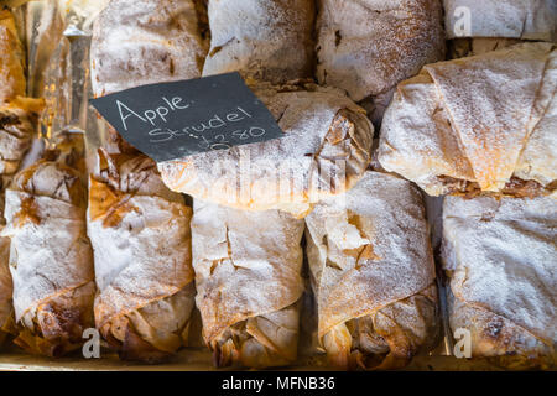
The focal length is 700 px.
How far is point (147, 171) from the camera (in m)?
0.575
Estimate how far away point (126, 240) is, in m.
0.554
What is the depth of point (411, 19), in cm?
49.6
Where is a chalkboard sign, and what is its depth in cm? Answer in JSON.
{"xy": [189, 115], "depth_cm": 43.1}
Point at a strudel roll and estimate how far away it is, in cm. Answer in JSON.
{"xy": [285, 159], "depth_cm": 45.3}
